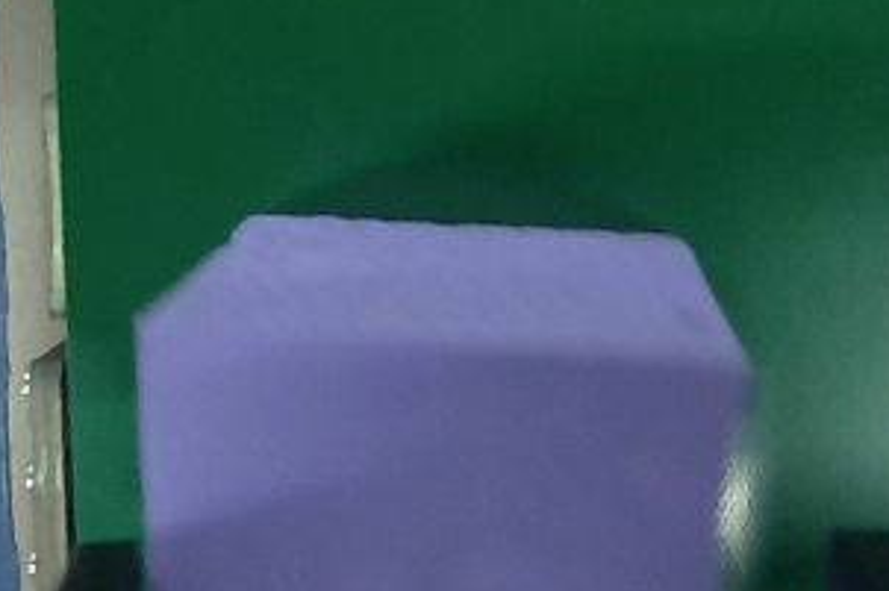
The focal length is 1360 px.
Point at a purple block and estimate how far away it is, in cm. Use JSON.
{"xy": [440, 442], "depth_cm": 14.0}
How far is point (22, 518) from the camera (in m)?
0.28
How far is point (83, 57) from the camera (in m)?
0.19
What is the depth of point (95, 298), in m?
0.20
